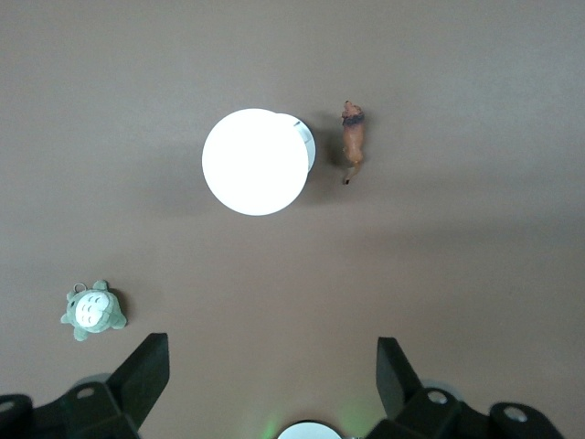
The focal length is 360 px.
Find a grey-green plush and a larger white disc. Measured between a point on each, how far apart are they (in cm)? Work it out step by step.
Grey-green plush: at (93, 311), depth ~ 61.9 cm
Larger white disc: at (254, 162), depth ~ 38.7 cm
Difference across the image ~ 38.2 cm
Depth difference = 61.9 - 38.7 = 23.2 cm
Straight-line distance = sqrt(difference across the image**2 + depth difference**2) = sqrt(38.2**2 + 23.2**2) = 44.7 cm
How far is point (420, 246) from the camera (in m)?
0.627
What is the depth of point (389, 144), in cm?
59.3
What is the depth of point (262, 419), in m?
0.720
